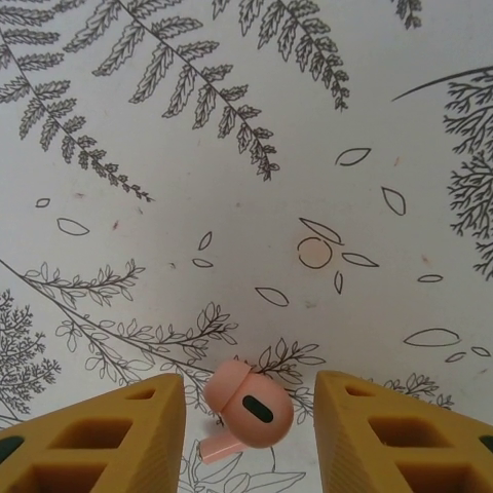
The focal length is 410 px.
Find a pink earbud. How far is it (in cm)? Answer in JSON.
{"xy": [254, 406], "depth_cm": 9.3}
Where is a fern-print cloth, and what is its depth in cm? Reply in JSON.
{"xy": [293, 187], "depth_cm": 8.5}
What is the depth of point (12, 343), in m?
0.12
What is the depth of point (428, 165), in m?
0.08
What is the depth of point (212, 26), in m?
0.08
